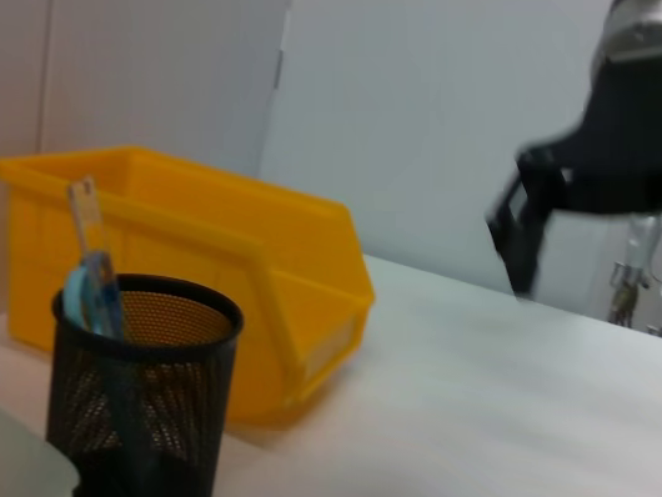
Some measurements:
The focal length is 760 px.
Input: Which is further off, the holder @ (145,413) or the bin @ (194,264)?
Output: It's the bin.
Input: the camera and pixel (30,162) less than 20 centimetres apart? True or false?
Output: false
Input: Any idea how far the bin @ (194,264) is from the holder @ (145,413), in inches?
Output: I get 5.2 inches.
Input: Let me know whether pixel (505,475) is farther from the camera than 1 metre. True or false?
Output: false
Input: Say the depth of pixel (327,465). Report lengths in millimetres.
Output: Estimated at 437 millimetres.
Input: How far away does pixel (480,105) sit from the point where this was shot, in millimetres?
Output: Roughly 814 millimetres.
